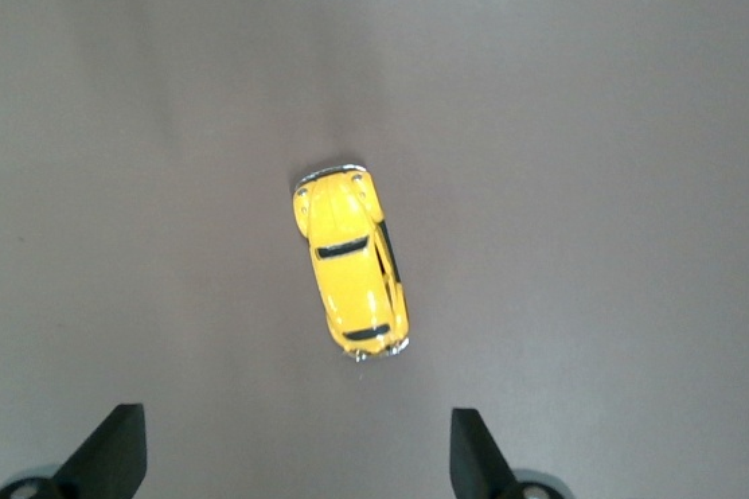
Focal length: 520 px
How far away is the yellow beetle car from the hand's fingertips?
13.4 cm.

